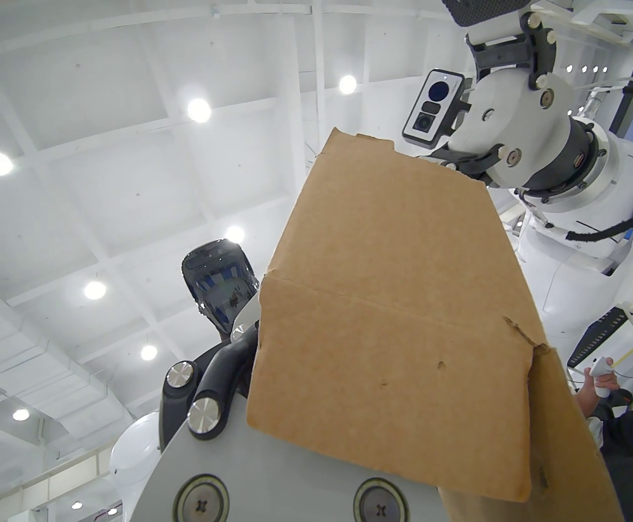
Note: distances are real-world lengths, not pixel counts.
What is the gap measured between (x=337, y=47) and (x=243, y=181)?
7.349 ft

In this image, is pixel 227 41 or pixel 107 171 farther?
pixel 107 171

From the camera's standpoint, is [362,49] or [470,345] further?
[362,49]

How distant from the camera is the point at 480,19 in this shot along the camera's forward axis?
117 mm

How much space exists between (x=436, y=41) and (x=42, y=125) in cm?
543.0

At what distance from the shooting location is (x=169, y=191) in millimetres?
3453

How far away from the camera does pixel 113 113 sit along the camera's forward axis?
280.8cm

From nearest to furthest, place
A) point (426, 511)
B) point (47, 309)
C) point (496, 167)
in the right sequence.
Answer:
point (426, 511)
point (496, 167)
point (47, 309)

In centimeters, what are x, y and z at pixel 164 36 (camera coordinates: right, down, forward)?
(-151.3, -254.3, 254.3)

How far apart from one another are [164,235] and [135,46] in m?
2.428

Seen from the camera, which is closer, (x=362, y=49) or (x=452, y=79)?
(x=452, y=79)

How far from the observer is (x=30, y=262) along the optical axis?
3.236m

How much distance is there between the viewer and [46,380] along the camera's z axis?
11.927 feet

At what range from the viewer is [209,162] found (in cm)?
337.5

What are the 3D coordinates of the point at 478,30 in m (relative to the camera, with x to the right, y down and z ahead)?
(0.109, -0.135, 0.123)

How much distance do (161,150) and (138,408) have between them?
16.447ft

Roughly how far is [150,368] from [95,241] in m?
2.728

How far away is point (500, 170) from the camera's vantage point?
0.145 metres

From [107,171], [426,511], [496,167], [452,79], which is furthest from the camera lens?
[107,171]

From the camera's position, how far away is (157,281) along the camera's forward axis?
13.202ft

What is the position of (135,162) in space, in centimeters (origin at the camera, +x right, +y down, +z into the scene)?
(-219.2, -127.4, 315.1)

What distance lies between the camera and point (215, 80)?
114.05 inches

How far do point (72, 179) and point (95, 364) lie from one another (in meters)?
3.267
